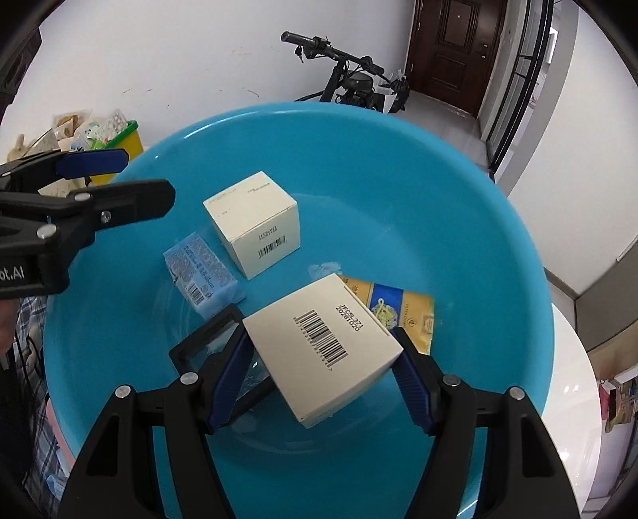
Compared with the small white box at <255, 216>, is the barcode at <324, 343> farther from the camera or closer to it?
Closer
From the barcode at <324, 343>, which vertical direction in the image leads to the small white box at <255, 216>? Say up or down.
Up
